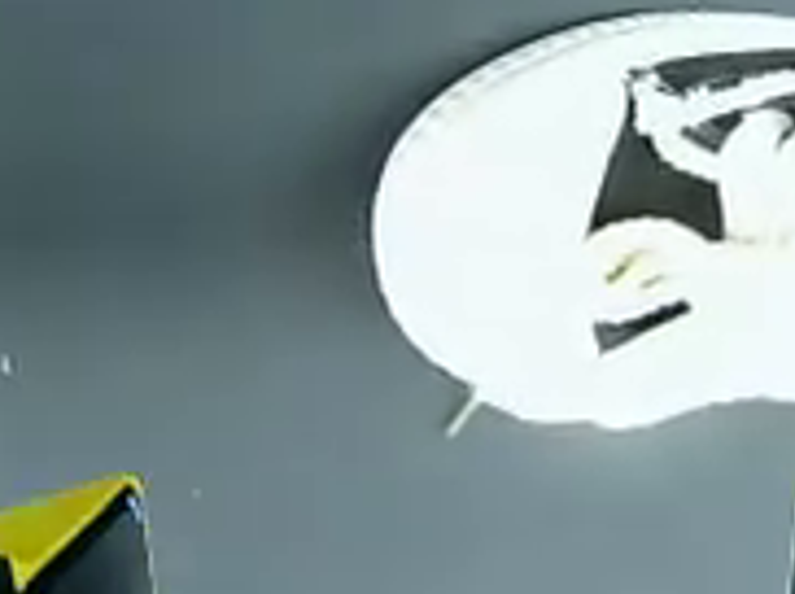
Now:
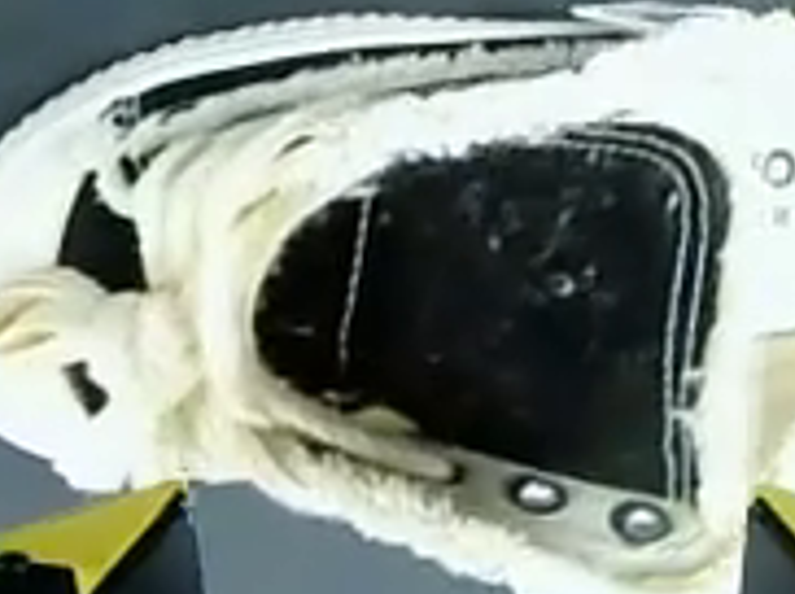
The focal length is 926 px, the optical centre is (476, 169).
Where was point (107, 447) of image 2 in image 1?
[621, 374]
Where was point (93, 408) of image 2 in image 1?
[617, 340]
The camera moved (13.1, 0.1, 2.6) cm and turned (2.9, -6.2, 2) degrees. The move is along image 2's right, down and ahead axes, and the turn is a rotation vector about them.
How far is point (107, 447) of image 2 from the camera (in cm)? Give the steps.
Same point in image 1: (621, 374)
Lens distortion: too large to triangulate
Depth by eye ≈ 17.5 cm
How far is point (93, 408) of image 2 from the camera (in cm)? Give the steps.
Same point in image 1: (617, 340)
Lens distortion: too large to triangulate
Depth by eye ≈ 17.2 cm
